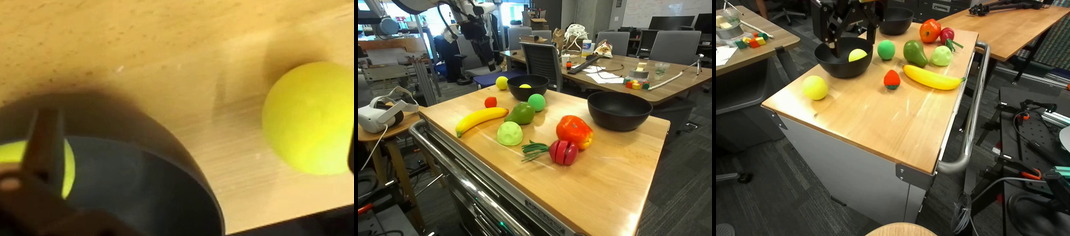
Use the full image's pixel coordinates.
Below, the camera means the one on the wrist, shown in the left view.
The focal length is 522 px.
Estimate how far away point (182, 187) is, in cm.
30.9
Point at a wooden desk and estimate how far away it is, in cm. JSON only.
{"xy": [130, 16], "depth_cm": 27.0}
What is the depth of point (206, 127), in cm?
31.5
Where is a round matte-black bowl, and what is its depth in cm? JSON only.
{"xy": [137, 189], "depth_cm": 34.1}
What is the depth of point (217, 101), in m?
0.30
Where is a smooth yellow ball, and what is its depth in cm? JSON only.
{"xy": [305, 116], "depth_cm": 27.0}
